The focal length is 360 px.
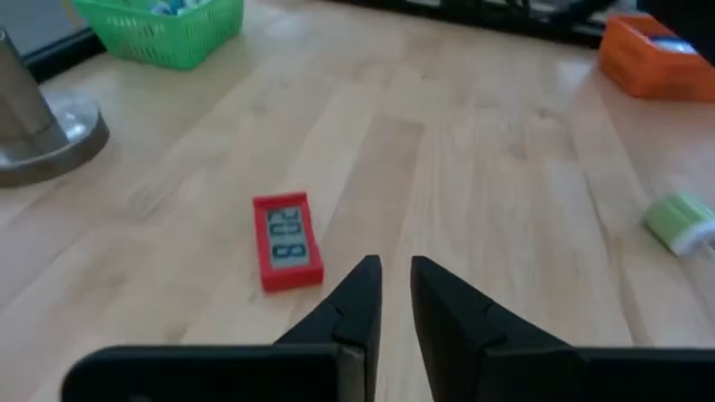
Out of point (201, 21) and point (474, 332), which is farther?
point (201, 21)

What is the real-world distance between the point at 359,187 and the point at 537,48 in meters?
0.376

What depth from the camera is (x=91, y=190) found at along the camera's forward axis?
0.242 meters

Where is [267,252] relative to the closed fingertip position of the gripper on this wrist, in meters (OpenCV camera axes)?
(-0.062, 0.008, 0.094)

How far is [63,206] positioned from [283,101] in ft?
0.620

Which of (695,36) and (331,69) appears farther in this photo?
(331,69)

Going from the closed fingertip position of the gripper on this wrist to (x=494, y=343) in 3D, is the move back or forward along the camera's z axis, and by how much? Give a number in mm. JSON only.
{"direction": "back", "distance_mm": 51}

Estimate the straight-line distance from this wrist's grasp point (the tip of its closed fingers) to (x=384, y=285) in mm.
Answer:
105

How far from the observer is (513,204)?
10.53 inches

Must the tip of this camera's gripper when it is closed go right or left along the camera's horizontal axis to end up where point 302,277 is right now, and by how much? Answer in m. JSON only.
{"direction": "left", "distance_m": 0.042}

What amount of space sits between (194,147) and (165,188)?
4.7 cm

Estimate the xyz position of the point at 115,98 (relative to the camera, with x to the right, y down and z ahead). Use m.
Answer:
(-0.218, -0.095, 0.320)

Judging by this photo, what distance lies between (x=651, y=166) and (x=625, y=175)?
3.6cm

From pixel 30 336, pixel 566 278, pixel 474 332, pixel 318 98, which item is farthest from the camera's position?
pixel 318 98

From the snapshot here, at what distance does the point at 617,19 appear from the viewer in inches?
16.57

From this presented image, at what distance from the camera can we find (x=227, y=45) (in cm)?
41.1

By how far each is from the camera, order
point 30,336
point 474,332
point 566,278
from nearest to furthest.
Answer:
point 474,332 < point 30,336 < point 566,278

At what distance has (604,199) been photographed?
0.280 m

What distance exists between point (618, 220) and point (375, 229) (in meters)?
0.181

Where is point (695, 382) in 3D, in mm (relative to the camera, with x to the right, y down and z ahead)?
(33, 18, 36)

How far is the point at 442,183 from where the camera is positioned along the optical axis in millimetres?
277

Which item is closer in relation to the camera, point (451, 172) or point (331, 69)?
point (451, 172)

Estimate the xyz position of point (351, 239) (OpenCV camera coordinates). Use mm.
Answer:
(-6, 22, 232)

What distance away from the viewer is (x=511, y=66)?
435 mm

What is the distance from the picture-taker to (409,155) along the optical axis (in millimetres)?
297

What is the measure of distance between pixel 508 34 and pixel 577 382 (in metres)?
0.569

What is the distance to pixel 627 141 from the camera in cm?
34.1
